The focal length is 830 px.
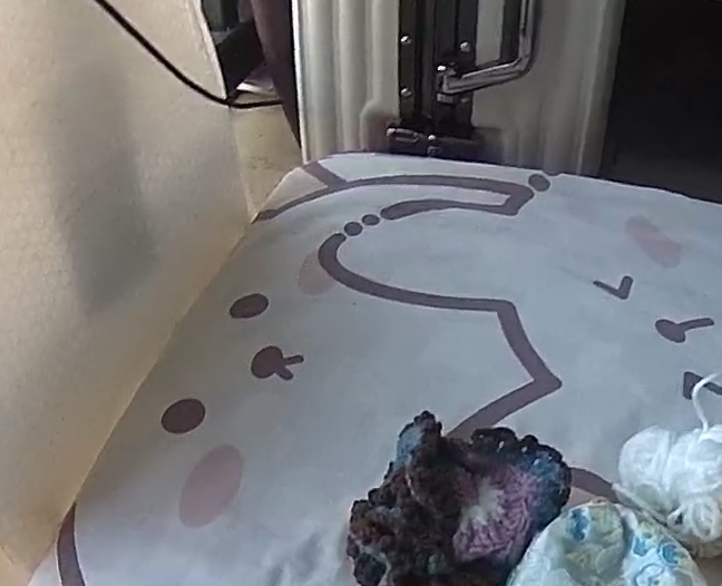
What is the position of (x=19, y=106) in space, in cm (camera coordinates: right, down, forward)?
(-16.5, -9.4, 36.8)

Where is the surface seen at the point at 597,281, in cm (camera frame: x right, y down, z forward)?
(13.7, -0.8, 47.2)

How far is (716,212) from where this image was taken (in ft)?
1.643

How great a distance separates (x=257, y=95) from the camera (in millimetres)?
824

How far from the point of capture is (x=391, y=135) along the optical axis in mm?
612

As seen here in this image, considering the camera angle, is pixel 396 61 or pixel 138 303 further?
pixel 396 61

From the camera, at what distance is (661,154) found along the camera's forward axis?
91.0 centimetres

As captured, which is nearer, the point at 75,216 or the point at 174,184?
the point at 75,216

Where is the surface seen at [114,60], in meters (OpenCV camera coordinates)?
(-0.138, -0.130, 0.430)

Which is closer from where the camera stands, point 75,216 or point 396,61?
point 75,216

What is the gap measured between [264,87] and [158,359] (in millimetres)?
366

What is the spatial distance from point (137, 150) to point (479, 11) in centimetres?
23.9

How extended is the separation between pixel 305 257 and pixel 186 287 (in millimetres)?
76

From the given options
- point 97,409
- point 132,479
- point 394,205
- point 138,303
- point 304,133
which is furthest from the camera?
point 304,133

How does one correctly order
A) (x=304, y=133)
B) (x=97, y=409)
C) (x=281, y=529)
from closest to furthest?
1. (x=281, y=529)
2. (x=97, y=409)
3. (x=304, y=133)

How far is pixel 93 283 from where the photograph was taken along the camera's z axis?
43.1 centimetres

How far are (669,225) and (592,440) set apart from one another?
0.187 meters

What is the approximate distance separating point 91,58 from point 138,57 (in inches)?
1.63

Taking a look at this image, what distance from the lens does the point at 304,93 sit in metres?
0.621

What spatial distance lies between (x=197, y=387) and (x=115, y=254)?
0.088 m

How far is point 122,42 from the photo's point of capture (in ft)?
1.427

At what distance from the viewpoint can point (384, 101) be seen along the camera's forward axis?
60.3cm

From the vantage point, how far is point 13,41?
1.176ft
